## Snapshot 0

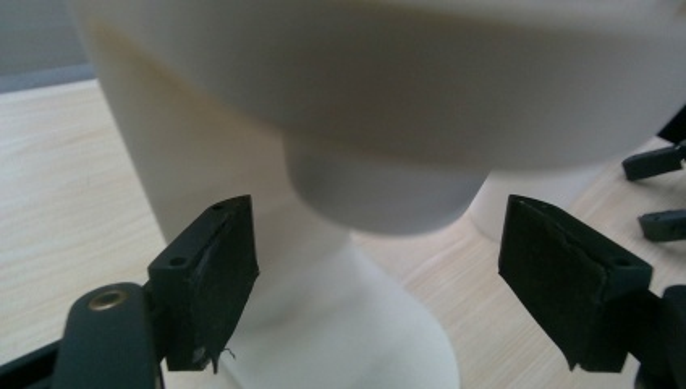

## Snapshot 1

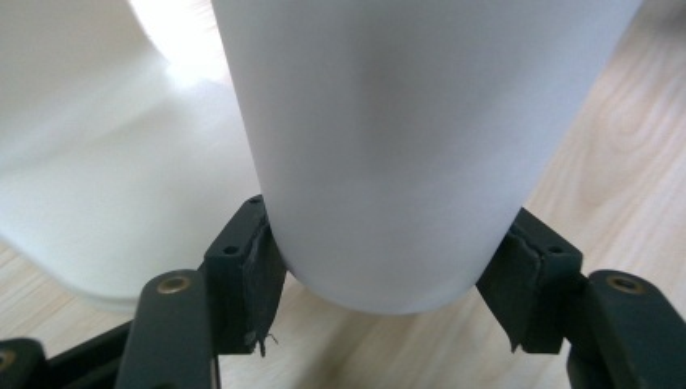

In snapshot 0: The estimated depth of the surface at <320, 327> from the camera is 0.194 m.
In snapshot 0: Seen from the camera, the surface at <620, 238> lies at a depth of 0.275 m.
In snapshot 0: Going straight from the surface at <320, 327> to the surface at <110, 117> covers 0.298 m.
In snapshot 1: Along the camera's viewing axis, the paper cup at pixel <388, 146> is 0.047 m out.
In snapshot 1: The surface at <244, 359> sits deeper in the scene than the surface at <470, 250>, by 0.047 m.
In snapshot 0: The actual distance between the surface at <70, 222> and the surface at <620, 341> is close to 0.303 m.
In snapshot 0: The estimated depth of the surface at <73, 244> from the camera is 0.232 m.
